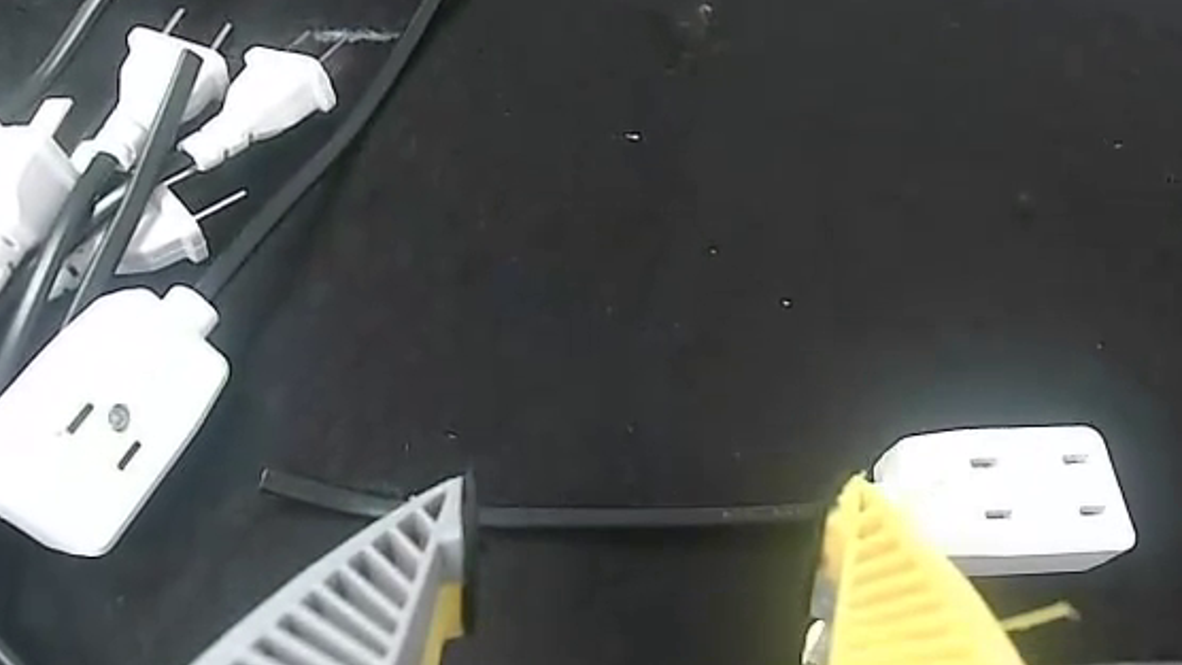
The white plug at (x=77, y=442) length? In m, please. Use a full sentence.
The longest measurement of the white plug at (x=77, y=442) is around 0.057 metres.

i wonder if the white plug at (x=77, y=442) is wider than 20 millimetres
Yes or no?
yes

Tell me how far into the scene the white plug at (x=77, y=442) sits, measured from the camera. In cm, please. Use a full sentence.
The depth of the white plug at (x=77, y=442) is 18.5 centimetres.

